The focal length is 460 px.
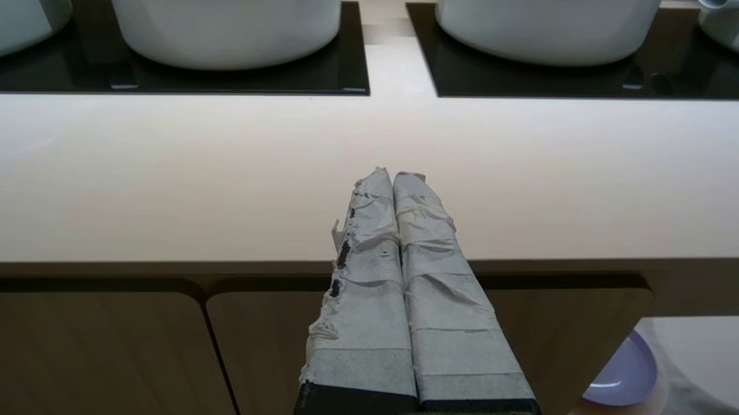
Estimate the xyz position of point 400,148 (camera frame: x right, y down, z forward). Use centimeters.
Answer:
(3.1, -6.1, 48.0)

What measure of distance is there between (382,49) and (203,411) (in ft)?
1.735

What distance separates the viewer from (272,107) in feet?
1.742

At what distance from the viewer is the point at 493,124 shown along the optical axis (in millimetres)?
523

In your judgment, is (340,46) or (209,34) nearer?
(209,34)

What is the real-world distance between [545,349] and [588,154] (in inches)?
8.12

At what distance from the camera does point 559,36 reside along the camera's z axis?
0.604 m

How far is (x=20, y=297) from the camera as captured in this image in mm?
362

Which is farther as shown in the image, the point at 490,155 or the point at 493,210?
the point at 490,155

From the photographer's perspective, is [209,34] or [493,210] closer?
[493,210]

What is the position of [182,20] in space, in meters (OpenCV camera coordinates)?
(-0.218, -0.217, 0.528)

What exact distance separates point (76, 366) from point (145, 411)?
10.5 centimetres

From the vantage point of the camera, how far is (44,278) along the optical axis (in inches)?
14.18

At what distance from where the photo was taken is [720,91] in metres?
0.619

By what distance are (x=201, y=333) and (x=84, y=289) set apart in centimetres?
10.3

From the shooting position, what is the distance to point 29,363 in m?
0.423

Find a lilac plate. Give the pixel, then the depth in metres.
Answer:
[620, 378], 0.742 metres

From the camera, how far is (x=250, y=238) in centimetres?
37.4
